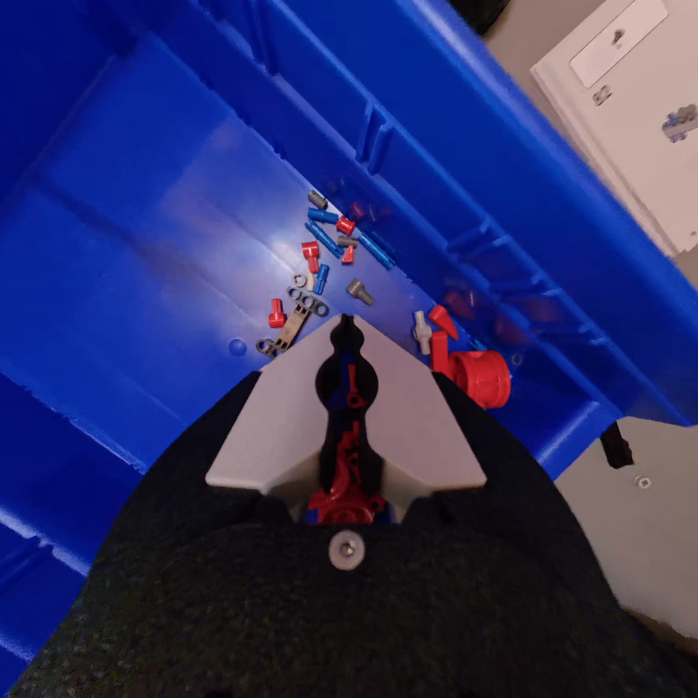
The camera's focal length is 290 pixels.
Q: How far back from the lens is the spot at pixel (x=210, y=414), in inches? Digits only.
A: 3.2
Q: Estimate the true distance between the spot at pixel (x=504, y=38) and the spot at pixel (x=143, y=360). Report lengths in inches. Digits only.
A: 9.9
Q: Who's farther from the camera here, the spot at pixel (x=20, y=146) or the spot at pixel (x=639, y=625)?
A: spot at pixel (x=639, y=625)
Q: Please tell me the depth of the spot at pixel (x=143, y=360) as seen from the camera. Report lengths in inches. Digits only.
A: 6.3
Q: Could you estimate how far the spot at pixel (x=76, y=224) is from the camera, in inches? Digits only.
A: 5.8
Q: Tell me how far it is between the spot at pixel (x=53, y=197) and the spot at pixel (x=20, y=146). Report lengths in inches. Digits only.
A: 0.9
Q: Not the pixel distance, the real one: how far is the spot at pixel (x=210, y=414) from the spot at pixel (x=639, y=625), in inches? Digits only.
A: 12.4
